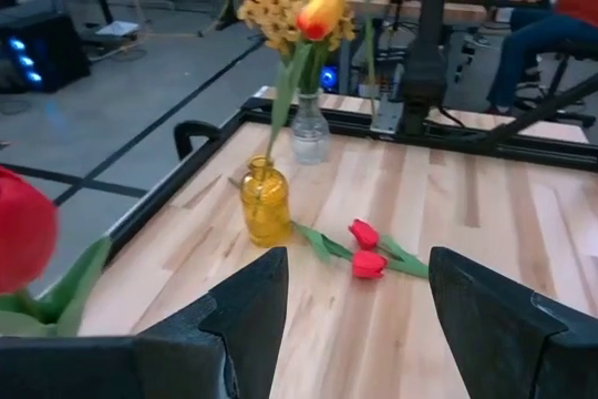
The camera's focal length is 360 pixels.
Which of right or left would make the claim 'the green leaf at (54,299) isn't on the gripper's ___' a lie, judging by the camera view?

Left.

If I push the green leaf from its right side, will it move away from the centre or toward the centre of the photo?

Away from the centre.

